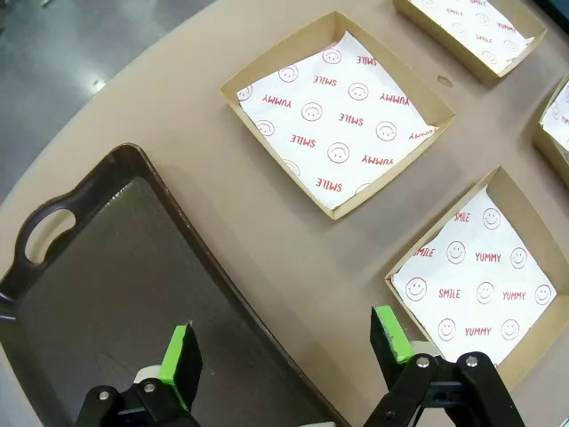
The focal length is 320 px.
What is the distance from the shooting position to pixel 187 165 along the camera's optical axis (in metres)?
0.271

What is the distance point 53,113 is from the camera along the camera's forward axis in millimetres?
1114

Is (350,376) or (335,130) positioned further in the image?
(335,130)

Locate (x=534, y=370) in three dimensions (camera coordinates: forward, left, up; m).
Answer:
(0.204, -0.228, -0.139)

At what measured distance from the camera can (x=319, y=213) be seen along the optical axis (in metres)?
0.250

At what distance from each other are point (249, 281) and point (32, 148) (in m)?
1.438

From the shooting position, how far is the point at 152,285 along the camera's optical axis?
0.831 feet

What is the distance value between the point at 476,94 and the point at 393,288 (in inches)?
7.72

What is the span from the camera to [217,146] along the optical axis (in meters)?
0.270

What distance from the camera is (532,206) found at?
0.647 feet

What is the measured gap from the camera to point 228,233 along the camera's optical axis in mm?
256

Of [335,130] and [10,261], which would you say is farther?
[10,261]

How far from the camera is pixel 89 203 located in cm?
27.0

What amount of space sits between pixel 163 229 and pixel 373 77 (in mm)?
225

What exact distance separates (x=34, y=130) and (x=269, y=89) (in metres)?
1.445

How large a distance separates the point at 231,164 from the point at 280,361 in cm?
16.4

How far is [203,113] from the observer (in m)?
0.277

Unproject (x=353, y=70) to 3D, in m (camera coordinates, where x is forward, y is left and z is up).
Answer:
(0.262, -0.062, 0.131)

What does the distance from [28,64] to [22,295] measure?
5.746 ft

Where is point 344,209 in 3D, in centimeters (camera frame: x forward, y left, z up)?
(23.7, -4.5, 0.6)

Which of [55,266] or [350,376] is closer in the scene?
[350,376]
